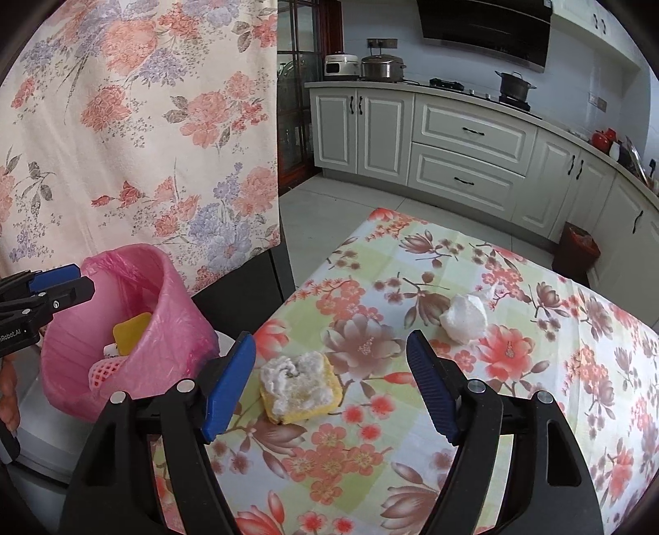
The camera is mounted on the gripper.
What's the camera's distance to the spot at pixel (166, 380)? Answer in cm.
20 cm

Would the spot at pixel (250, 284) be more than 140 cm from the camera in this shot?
No

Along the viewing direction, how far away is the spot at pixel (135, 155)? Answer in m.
0.28 m

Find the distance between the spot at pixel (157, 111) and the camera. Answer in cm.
28 cm

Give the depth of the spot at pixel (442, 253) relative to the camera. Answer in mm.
337 mm

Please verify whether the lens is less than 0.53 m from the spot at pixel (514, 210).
No

